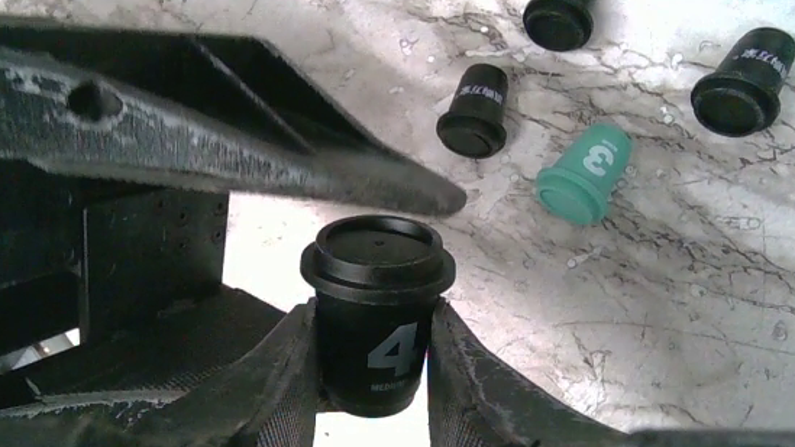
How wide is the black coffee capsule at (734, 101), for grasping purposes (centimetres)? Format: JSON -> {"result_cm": 3.2}
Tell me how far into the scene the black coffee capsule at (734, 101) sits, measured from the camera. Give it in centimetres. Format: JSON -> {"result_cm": 24.7}
